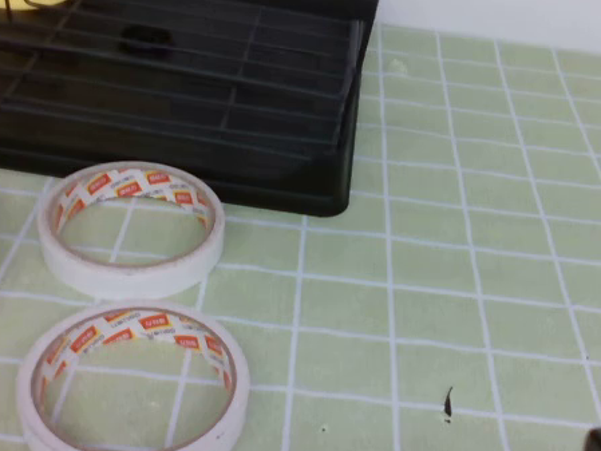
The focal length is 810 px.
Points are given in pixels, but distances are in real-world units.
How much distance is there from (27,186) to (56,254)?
0.07 metres

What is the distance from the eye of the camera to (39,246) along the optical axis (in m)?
0.41

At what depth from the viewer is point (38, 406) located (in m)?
0.33

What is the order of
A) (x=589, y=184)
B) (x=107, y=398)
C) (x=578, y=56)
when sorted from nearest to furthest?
(x=107, y=398)
(x=589, y=184)
(x=578, y=56)

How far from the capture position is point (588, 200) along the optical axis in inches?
19.96

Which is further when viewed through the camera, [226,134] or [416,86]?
[416,86]

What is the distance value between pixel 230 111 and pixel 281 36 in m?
0.12

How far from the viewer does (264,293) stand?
16.09 inches

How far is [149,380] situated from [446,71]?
0.35 meters

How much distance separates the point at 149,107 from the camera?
1.608 feet

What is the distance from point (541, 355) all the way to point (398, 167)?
15.4 cm

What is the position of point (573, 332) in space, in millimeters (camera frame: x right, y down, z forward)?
(143, 56, 420)

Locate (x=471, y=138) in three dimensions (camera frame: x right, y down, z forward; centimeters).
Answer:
(11.3, -5.7, 53.9)

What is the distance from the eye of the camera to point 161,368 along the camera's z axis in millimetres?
366

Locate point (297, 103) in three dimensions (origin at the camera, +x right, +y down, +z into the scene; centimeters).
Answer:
(-0.2, -7.4, 49.8)

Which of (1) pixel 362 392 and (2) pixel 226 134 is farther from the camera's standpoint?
(2) pixel 226 134

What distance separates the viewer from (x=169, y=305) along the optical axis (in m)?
0.37

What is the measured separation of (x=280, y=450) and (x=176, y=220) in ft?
0.49

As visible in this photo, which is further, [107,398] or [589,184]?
[589,184]

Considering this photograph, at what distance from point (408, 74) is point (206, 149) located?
0.20 m

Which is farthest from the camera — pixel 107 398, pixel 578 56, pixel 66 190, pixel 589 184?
pixel 578 56

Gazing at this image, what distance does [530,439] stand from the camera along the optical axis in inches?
14.41

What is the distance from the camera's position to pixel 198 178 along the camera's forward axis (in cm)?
46.4
